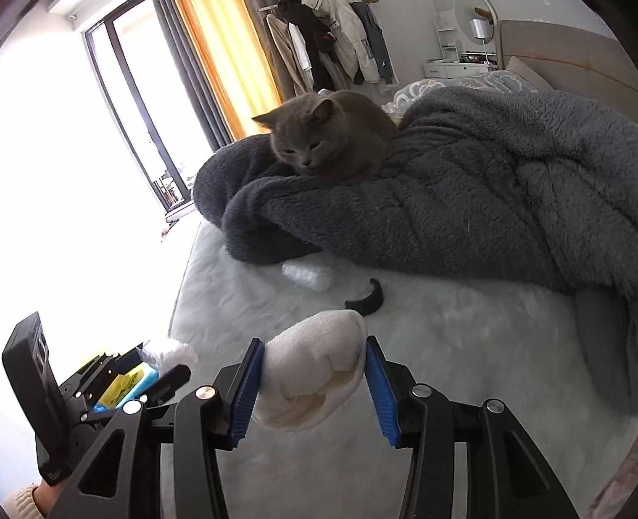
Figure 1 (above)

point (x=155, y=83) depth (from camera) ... 1.49 meters
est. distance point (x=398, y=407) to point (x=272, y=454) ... 0.16 meters
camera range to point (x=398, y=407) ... 0.07 meters
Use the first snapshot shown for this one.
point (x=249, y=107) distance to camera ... 1.59 meters
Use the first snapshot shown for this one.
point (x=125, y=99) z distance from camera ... 1.45 meters
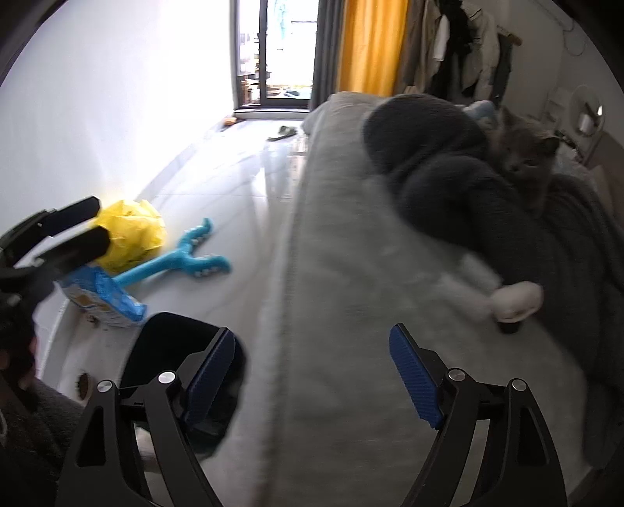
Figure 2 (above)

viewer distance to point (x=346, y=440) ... 0.14 meters
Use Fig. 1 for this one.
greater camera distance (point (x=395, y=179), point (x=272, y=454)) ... Point (x=395, y=179)
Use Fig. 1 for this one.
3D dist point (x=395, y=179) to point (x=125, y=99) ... 2.50 meters
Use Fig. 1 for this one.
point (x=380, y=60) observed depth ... 1.45 meters
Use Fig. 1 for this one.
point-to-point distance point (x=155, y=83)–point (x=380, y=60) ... 1.83 meters
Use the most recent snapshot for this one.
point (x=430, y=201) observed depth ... 0.27 meters
